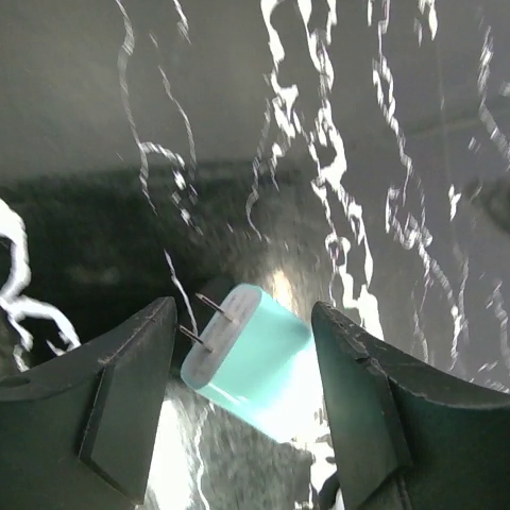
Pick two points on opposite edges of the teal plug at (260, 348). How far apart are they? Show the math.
Physical size ≈ 4.1 cm
Opposite edges: (225, 408), (285, 309)
Size in pixels = sqrt((285 - 225)^2 + (408 - 309)^2) = 116 px
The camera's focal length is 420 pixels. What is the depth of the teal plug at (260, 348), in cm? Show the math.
Distance from the camera = focal length * physical size / size in pixels = 420 * 4.1 / 116 = 14.8 cm
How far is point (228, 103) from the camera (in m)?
0.16
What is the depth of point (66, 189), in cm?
13.6
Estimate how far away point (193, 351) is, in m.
0.15
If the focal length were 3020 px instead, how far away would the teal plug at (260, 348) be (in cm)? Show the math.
Distance from the camera = focal length * physical size / size in pixels = 3020 * 4.1 / 116 = 106.7 cm
